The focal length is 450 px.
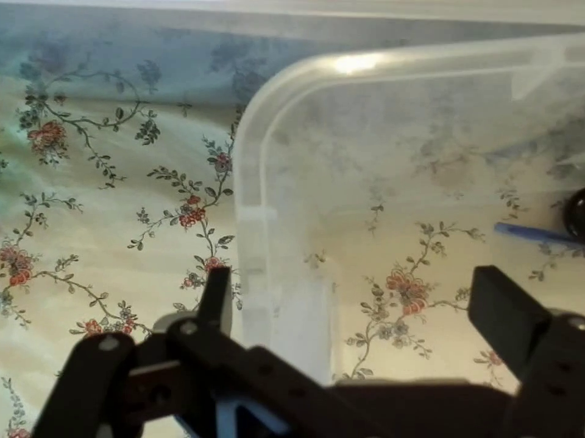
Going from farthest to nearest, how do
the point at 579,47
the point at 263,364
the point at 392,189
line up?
the point at 392,189
the point at 579,47
the point at 263,364

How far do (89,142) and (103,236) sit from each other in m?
0.086

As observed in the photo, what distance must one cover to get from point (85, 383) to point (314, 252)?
0.310 metres

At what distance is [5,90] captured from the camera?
400 mm

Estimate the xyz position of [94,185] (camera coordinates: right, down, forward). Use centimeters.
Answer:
(-17.8, -3.1, 39.6)

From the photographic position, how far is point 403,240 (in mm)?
392

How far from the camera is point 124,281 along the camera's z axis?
39.6 cm

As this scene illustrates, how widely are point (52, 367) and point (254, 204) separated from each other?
0.349m

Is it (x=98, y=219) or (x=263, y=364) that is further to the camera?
(x=98, y=219)

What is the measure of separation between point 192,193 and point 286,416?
33.5 cm

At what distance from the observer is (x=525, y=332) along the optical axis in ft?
0.426

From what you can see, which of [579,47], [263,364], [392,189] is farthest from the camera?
[392,189]

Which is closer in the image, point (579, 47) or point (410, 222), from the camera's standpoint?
point (579, 47)

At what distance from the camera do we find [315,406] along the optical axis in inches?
3.13

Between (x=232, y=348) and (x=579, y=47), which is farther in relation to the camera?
(x=579, y=47)

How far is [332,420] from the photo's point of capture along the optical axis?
0.246ft

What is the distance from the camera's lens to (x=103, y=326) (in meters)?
0.395

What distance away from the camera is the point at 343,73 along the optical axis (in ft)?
0.483

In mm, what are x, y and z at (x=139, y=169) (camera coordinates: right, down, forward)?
(-138, -45, 396)

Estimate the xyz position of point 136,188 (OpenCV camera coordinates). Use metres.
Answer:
(-0.140, -0.027, 0.395)

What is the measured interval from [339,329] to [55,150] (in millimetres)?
302

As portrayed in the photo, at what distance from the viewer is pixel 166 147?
1.297ft

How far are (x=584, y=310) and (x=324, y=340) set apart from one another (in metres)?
0.217
